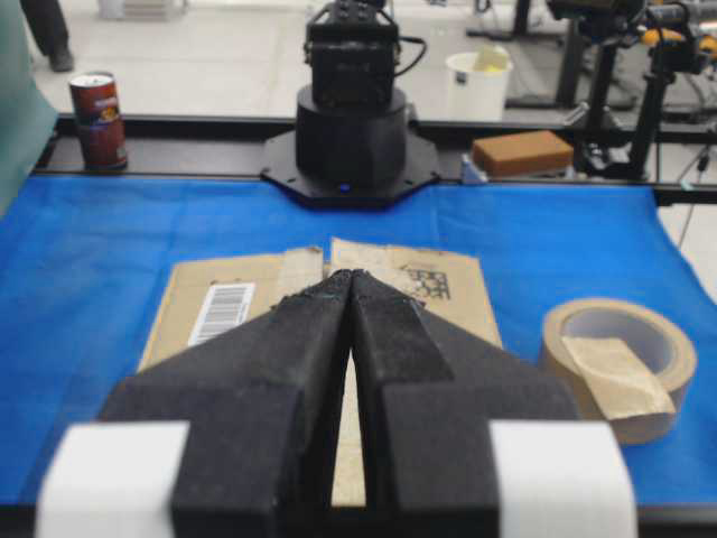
Along the camera's viewing axis, the brown block @ <521, 151> is 85.1 cm out.
The spot at pixel <170, 297> and the spot at pixel <651, 232> differ in depth, and the closer of them is the spot at pixel <170, 297>.
Relative to the camera, the spot at pixel <453, 271> sits at a depth of 47.8 cm.
